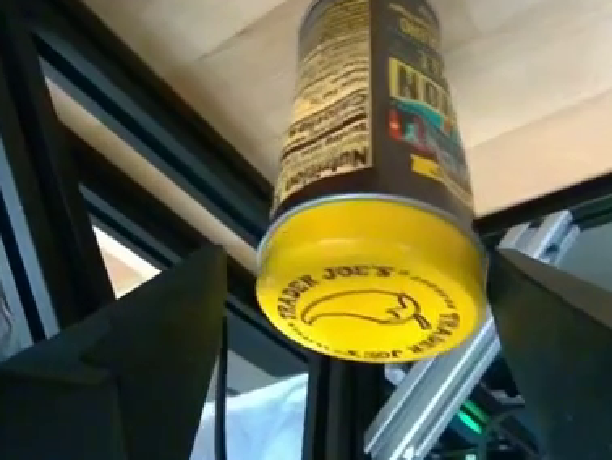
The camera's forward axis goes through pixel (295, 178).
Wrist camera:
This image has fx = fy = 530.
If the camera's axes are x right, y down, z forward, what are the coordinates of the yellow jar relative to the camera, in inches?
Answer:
0.6, -0.2, 4.5
